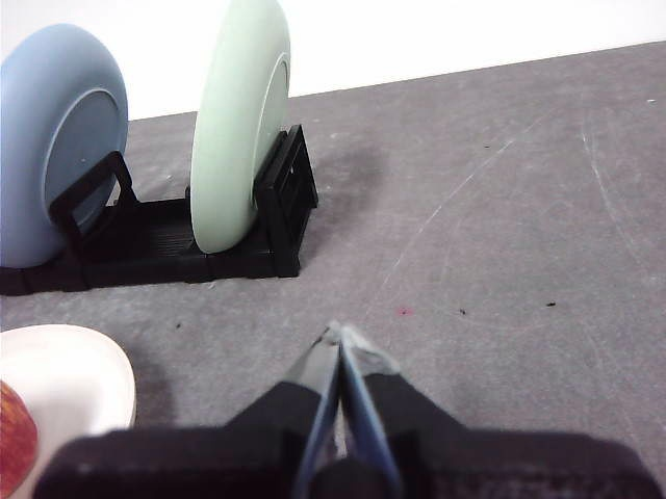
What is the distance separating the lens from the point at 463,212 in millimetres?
392

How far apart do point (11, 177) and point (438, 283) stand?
0.952ft

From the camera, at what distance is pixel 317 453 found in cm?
8.9

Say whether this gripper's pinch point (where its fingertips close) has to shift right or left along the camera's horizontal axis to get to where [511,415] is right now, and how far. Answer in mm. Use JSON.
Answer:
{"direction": "right", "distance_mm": 84}

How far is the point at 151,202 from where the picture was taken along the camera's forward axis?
464mm

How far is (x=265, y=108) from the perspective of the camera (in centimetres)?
31.0

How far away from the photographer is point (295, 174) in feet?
1.25

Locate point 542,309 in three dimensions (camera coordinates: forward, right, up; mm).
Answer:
(288, 123, -37)

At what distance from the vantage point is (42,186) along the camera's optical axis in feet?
1.09

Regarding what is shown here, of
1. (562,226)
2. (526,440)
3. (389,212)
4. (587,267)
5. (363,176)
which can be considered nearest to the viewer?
(526,440)

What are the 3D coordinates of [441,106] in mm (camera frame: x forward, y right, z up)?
(607, 130, 183)

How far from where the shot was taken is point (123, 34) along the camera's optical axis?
0.72m

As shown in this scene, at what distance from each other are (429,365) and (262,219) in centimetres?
15.3

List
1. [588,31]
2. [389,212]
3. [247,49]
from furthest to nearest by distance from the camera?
[588,31], [389,212], [247,49]

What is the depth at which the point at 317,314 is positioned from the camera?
32.0cm

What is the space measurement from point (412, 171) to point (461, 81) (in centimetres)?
27.9

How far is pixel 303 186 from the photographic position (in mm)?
414

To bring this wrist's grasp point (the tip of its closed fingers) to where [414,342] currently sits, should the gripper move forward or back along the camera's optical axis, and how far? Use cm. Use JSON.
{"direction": "forward", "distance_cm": 14.9}

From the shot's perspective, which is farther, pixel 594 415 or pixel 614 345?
pixel 614 345

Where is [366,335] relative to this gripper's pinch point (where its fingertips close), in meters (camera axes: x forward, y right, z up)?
(0.161, 0.016, -0.029)

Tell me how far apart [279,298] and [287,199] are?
7.6 centimetres

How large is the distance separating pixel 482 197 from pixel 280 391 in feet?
1.15

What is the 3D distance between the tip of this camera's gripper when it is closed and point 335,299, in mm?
196

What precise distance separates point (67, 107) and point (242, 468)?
355mm

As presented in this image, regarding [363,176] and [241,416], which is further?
[363,176]

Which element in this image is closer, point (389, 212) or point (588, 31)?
point (389, 212)

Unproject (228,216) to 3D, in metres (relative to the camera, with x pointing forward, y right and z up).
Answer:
(0.311, -0.075, 0.021)
